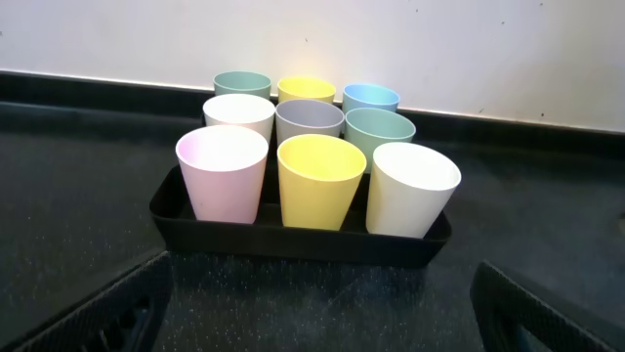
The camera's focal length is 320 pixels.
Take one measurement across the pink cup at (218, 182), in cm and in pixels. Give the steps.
Actual span ~ 8.7 cm
Endpoints: (216, 220), (223, 126)
Span in the image = sqrt((223 - 216)**2 + (220 - 126)**2) = 94 px
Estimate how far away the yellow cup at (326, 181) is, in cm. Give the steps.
Actual span ~ 6.7 cm
Endpoints: (278, 178), (358, 184)
Span in the image = sqrt((358 - 278)**2 + (184 - 178)**2) = 80 px
Distance from the camera = focal length * actual span / span in the image = 320 * 6.7 / 80 = 26.8 cm
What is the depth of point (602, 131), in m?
0.55
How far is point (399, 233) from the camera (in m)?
0.28
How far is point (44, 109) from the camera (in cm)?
48.7
